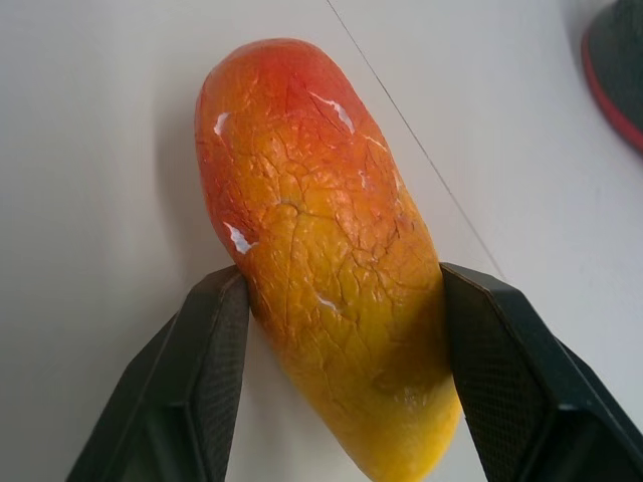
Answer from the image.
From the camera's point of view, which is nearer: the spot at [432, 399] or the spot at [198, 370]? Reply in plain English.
The spot at [198, 370].

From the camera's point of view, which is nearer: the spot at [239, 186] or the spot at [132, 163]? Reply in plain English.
The spot at [239, 186].

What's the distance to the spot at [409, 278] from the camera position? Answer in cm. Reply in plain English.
Maybe 8.3 centimeters.

